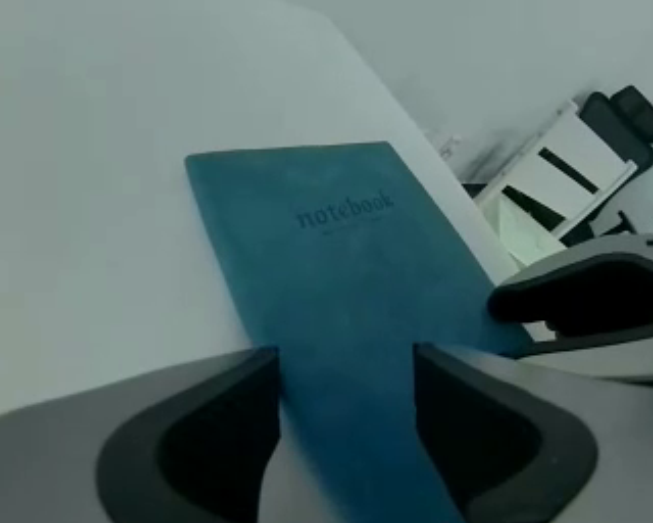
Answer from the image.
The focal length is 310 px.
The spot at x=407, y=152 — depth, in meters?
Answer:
0.252 m
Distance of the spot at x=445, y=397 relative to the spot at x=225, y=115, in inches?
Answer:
7.6 in
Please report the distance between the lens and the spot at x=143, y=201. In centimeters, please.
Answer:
13.2 cm
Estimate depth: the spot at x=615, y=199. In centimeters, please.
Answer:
141.4 cm
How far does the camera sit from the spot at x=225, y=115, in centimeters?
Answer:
18.2 cm
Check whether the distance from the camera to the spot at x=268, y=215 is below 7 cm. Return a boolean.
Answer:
false
